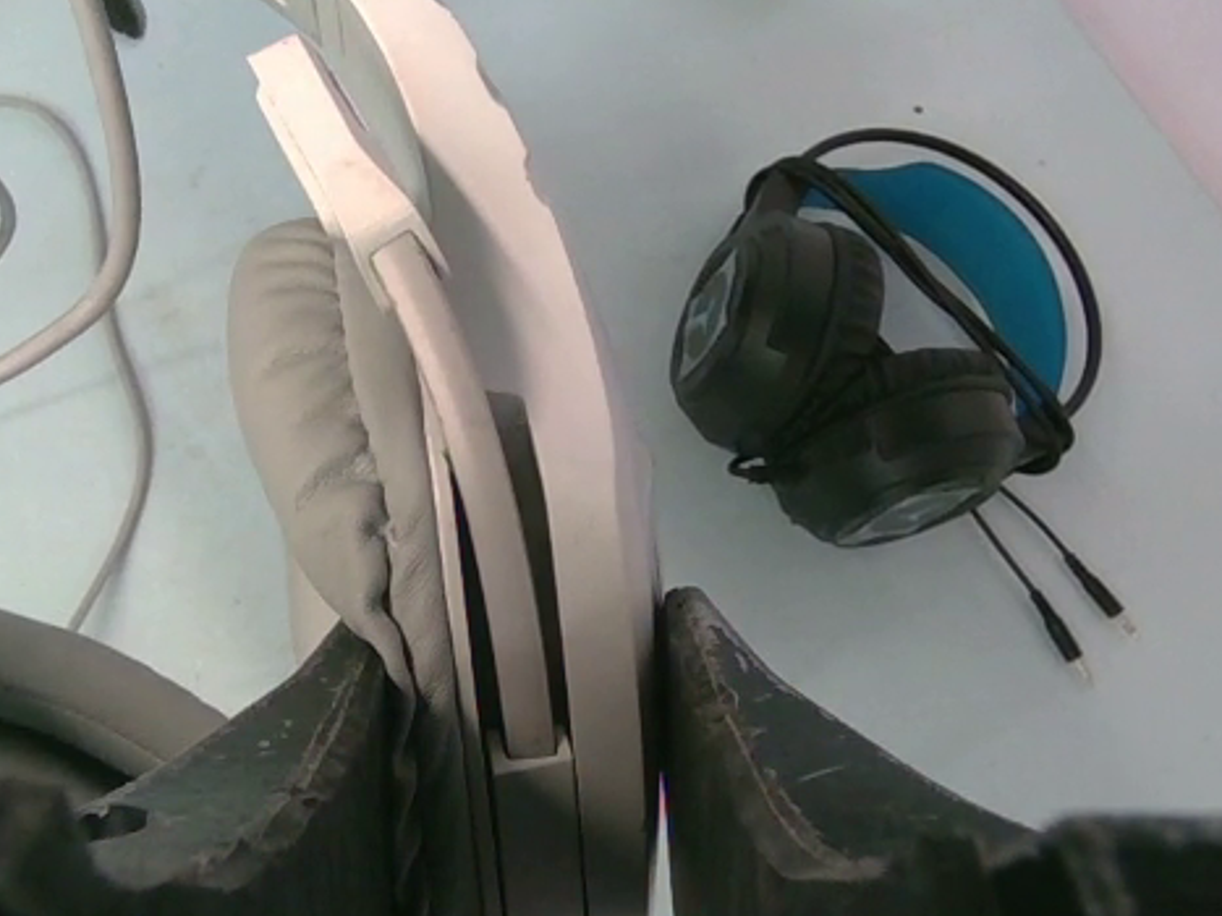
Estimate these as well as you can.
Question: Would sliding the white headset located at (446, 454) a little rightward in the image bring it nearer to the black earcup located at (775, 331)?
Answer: yes

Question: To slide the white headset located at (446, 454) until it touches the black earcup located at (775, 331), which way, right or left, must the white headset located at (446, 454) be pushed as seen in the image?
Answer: right

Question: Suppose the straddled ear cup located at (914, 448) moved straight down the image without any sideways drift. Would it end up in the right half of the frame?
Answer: yes

